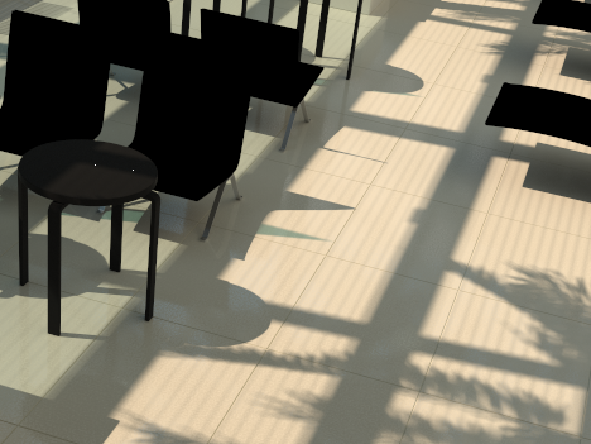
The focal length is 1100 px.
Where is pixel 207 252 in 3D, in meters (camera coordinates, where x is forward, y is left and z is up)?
(6.54, 0.52, -0.18)

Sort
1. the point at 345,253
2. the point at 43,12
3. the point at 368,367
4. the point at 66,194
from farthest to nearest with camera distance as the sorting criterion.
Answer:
the point at 43,12, the point at 345,253, the point at 368,367, the point at 66,194

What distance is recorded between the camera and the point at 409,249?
22.6ft

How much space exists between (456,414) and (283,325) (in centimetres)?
108

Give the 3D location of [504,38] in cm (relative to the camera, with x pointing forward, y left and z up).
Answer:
(1105, -202, 174)

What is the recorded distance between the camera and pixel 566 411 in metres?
5.54

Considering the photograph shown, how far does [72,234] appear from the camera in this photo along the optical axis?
6517mm

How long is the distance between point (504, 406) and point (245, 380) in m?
1.32

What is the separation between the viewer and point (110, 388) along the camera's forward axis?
5.22 m

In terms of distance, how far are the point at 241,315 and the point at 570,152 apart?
376 cm

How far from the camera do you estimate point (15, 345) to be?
17.8 feet

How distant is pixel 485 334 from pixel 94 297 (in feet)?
7.10

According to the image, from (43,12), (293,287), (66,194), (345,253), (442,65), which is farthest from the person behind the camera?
(442,65)

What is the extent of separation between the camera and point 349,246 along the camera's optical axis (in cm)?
683

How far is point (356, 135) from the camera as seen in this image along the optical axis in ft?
27.6

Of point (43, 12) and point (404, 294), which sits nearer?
point (404, 294)

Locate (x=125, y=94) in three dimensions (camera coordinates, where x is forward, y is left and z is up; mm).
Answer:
(8546, 1290, 950)

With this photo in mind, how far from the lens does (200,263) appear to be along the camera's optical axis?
21.0 feet

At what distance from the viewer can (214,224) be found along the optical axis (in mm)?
6856

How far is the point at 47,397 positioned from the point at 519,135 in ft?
16.3

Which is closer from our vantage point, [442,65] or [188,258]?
[188,258]

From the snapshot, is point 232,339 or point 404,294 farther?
point 404,294

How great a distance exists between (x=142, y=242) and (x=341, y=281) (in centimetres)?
120
